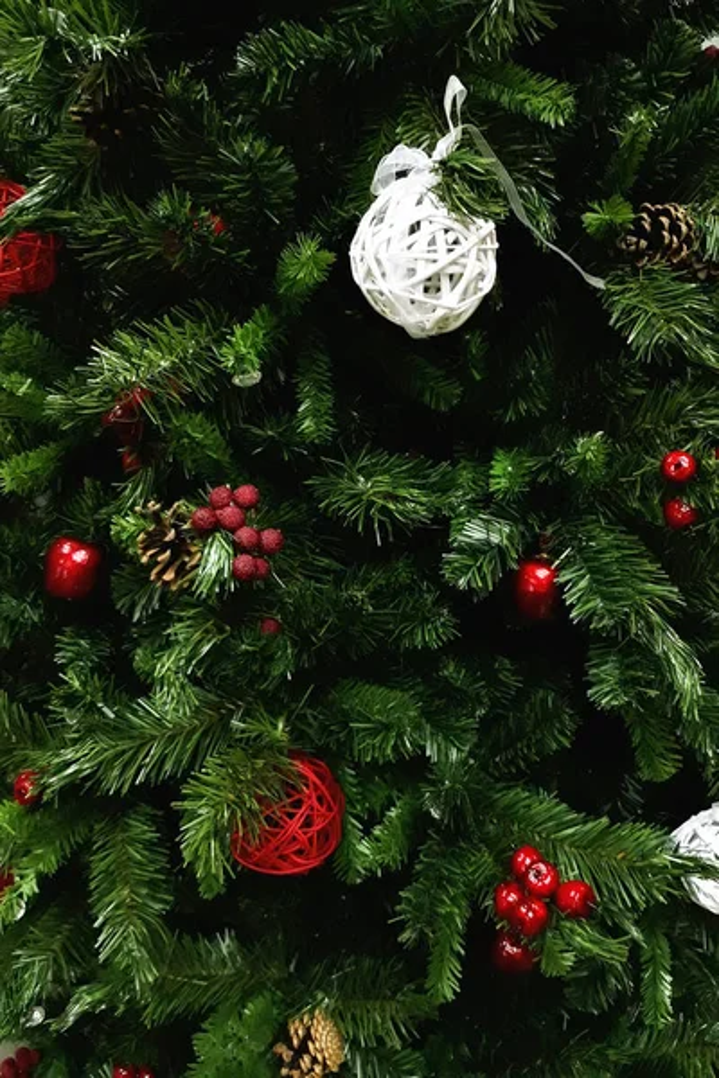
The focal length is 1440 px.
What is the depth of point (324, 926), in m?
0.92
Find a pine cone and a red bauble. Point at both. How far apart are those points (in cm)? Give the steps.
Pine cone: at (169, 547), depth ~ 80.6 cm
Red bauble: at (297, 823), depth ~ 80.7 cm
Offset across the image ~ 17.1 cm
Depth offset = 80.7 - 80.6 = 0.1 cm
Distance = sqrt(offset across the image**2 + depth offset**2) = sqrt(17.1**2 + 0.1**2) = 17.1 cm
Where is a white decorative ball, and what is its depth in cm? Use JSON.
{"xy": [423, 257], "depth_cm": 75.3}
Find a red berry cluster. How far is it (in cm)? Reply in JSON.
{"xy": [532, 906], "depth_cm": 78.3}
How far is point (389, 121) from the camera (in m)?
0.82
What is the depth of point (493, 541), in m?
0.81
